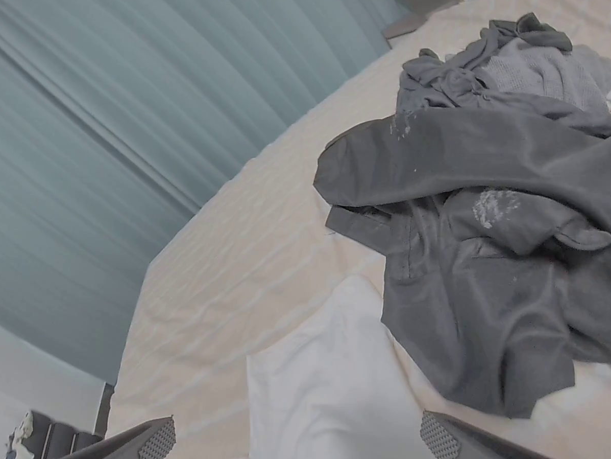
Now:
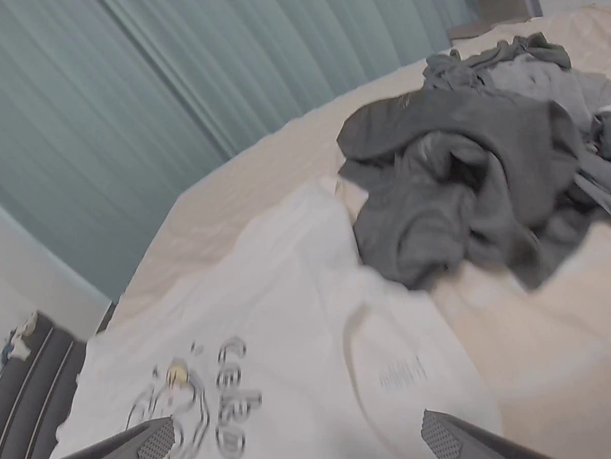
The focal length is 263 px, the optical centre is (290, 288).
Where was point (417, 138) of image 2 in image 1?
[460, 191]
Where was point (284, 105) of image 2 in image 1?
[237, 147]
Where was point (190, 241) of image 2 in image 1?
[171, 328]
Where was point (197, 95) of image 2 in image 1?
[144, 155]
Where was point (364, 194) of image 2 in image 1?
[376, 257]
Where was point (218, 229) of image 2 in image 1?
[199, 312]
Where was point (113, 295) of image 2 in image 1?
[106, 375]
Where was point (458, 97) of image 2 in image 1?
[504, 122]
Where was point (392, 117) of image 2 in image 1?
[390, 151]
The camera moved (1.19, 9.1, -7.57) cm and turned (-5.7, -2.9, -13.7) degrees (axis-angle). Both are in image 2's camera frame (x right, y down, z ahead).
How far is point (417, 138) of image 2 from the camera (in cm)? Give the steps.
Match in image 1: (460, 191)
Lens distortion: too large to triangulate
Depth ≈ 21.0 cm
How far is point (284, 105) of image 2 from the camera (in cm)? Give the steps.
Match in image 1: (237, 147)
Lens distortion: too large to triangulate
Depth ≈ 115.9 cm
